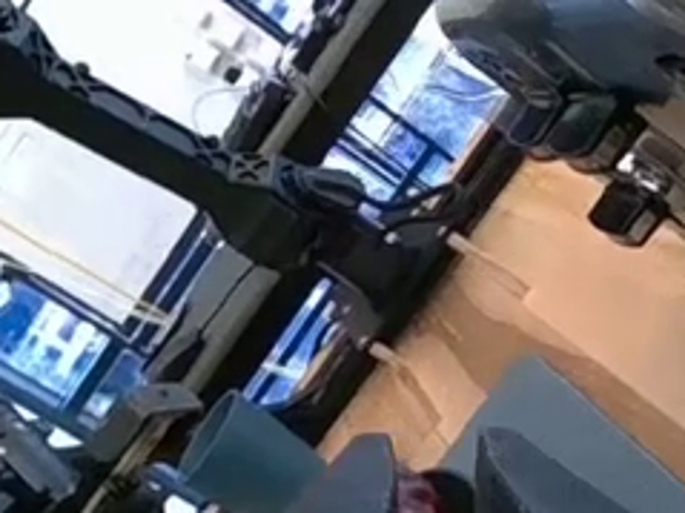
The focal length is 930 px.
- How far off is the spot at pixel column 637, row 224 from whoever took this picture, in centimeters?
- 35.7 cm.
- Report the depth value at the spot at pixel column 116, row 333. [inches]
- 130.2 in.
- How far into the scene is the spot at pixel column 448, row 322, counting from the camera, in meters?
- 0.679 m.
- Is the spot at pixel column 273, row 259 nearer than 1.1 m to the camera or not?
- Yes.
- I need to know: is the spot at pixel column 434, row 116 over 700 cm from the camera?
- No.
